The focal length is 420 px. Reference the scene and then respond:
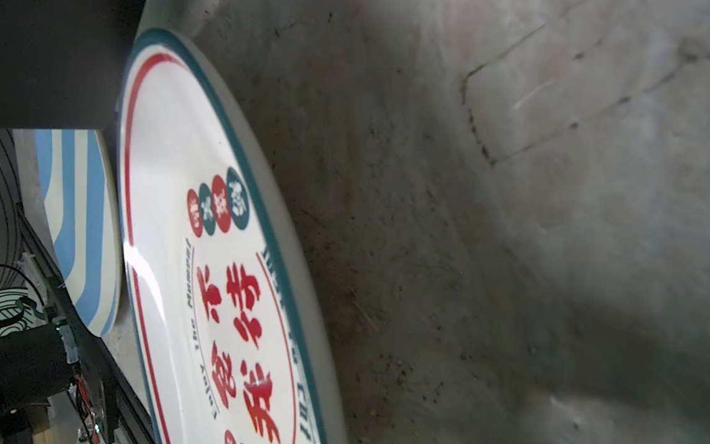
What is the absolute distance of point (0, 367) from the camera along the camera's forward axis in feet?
1.118

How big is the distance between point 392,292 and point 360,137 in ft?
0.131

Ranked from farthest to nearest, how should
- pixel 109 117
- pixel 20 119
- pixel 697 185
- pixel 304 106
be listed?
pixel 109 117, pixel 20 119, pixel 304 106, pixel 697 185

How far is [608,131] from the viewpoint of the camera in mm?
76

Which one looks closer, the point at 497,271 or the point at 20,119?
the point at 497,271

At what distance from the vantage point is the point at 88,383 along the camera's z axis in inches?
14.16

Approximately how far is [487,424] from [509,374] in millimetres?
14

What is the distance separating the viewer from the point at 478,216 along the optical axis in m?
0.095

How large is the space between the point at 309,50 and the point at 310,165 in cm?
3.1

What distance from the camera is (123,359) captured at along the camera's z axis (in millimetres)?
298

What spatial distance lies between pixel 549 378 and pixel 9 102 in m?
0.188

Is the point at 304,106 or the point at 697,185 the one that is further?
the point at 304,106

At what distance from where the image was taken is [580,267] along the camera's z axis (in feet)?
0.268

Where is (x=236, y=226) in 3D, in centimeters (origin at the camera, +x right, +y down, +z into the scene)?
(-3.9, 0.1, 13.7)

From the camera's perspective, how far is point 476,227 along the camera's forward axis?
0.312 ft

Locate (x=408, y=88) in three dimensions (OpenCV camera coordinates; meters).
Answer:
(0.013, -0.030, 0.102)

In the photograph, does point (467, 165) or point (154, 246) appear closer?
point (467, 165)

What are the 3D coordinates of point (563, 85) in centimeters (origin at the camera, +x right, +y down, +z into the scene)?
(3.8, -2.3, 8.0)

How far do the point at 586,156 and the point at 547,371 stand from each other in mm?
41

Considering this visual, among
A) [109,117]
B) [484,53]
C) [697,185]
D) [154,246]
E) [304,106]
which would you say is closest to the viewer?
[697,185]

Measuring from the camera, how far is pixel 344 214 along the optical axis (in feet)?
0.403

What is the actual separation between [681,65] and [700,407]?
0.173 ft

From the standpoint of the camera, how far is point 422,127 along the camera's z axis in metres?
0.101
